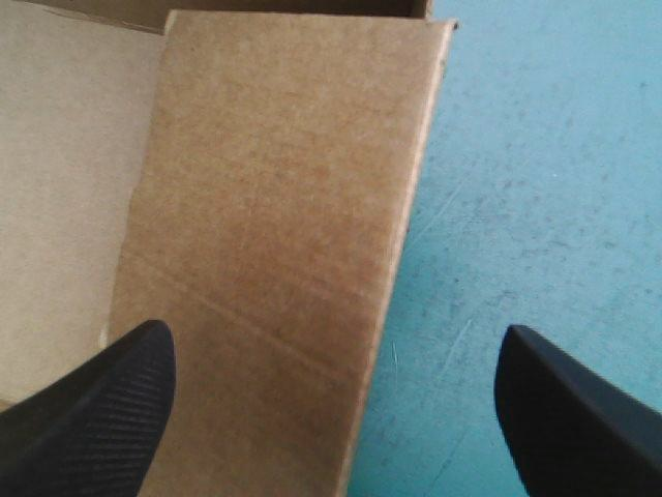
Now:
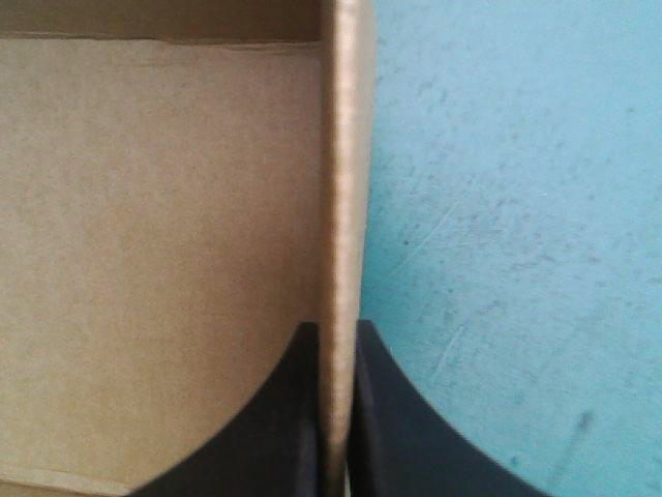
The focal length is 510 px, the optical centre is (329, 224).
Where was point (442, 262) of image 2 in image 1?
[446, 250]
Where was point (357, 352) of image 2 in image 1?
on the gripper
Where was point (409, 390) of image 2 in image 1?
on the gripper
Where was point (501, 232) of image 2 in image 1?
[509, 217]
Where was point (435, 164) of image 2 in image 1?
[437, 145]
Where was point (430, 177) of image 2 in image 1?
[432, 159]
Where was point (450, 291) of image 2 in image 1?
[456, 281]
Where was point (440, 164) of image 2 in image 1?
[442, 145]
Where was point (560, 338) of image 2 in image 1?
[575, 329]
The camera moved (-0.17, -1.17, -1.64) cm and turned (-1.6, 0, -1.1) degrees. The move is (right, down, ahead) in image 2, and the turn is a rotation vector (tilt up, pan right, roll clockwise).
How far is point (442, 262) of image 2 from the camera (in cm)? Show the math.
In image 1: (446, 250)
Lens distortion: small
Without the rotation = (446, 250) rotated by (1.6, 0, 1.1) degrees = (445, 238)
Shift in y = 238 - 262 = -24 px
Pixels from centre = 238 - 224 = 14 px
Depth = (focal length × move down - pixels from centre × move ahead) / shift = (510 × (-1.17) - 14 × (-1.64)) / (-24) = (-596.7 - (-22.96)) / (-24) = -573.74 / (-24) = 23.9 cm
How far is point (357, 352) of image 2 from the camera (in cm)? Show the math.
In image 1: it moves with the camera, so can't triangulate
Depth ≈ 10.2 cm
